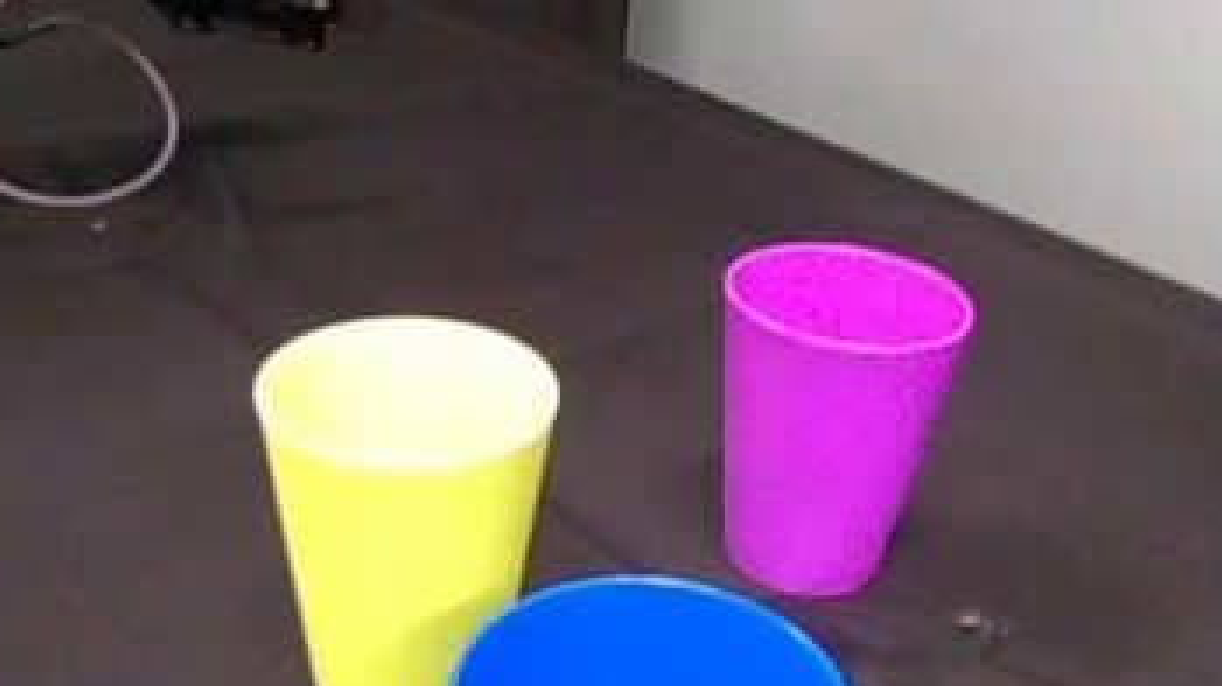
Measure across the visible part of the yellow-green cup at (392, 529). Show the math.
Physical size ~ 5.4 cm
Endpoints: (289, 551), (539, 498)
Size in the image = sqrt((539 - 289)**2 + (551 - 498)**2) = 256 px
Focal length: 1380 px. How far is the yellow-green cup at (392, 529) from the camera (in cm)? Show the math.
Depth = focal length * physical size / size in the image = 1380 * 5.4 / 256 = 29.1 cm
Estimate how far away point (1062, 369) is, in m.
0.510
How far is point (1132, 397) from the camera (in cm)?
49.5
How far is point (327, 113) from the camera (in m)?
0.677
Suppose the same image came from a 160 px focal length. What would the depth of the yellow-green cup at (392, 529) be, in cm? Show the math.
Depth = focal length * physical size / size in the image = 160 * 5.4 / 256 = 3.4 cm
